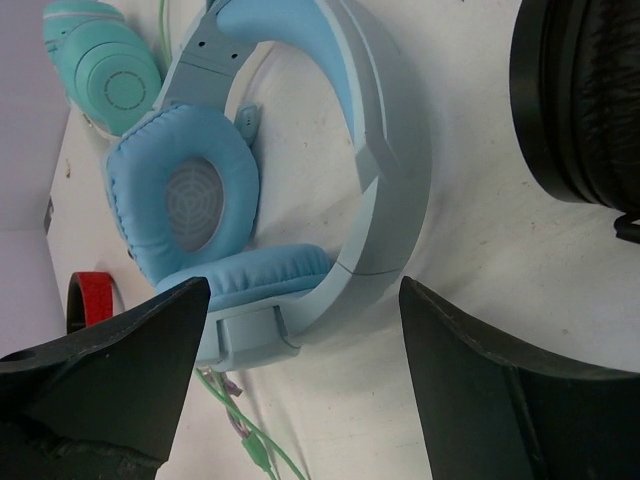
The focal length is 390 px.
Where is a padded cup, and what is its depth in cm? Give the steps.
Position in the image: (183, 134)
Opposite edges: (115, 214), (254, 160)
Size in pixels = √((254 − 115)² + (214 − 160)²) = 149 px
Real size ≈ 9.0 cm
Distance = focal length × real size ÷ size in pixels = 390 × 9.0 ÷ 149 = 23.6 cm
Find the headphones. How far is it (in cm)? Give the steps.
Position in the image: (105, 65)
Opposite edges: (64, 86), (133, 32)
Size in pixels = √((133 − 64)² + (86 − 32)²) = 88 px
Real size ≈ 7.5 cm
Distance = focal length × real size ÷ size in pixels = 390 × 7.5 ÷ 88 = 33.2 cm
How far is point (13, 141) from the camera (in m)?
0.614
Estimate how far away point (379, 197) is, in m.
0.137
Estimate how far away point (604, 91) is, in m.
0.078
